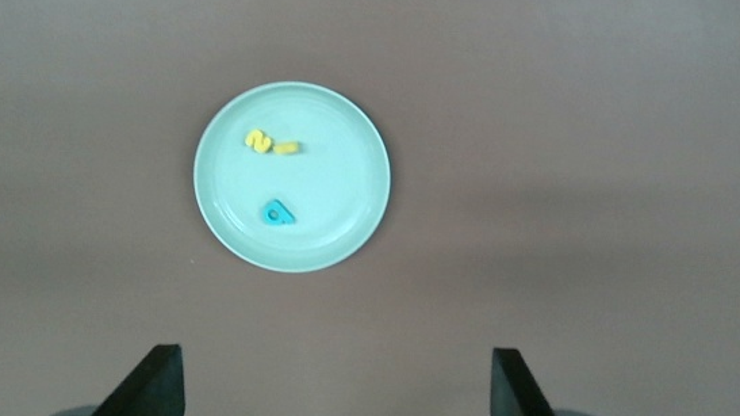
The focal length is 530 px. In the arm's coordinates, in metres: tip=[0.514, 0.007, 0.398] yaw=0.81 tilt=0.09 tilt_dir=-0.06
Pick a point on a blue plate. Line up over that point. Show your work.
Blue plate: pixel (324, 194)
Going straight down, the gripper lands at: (341, 157)
Gap right in the image ≈ -0.020 m
Gap up in the image ≈ -0.040 m
Image right, in the arm's axes = (cos(yaw), sin(yaw)) = (cos(0.81), sin(0.81)) = (0.689, 0.724)
Image up, in the arm's axes = (-sin(yaw), cos(yaw)) = (-0.724, 0.689)
Move = gap right · image right + gap up · image up = -0.020 · (0.689, 0.724) + (-0.040) · (-0.724, 0.689) = (0.015, -0.042) m
Target = tip + move = (0.514, 0.007) + (0.015, -0.042) = (0.529, -0.035) m
Distance to move = √(0.015² + (-0.042)²) = 0.045 m
Already lined up (within 0.02 m)? 0.045 ≥ 0.02, so no
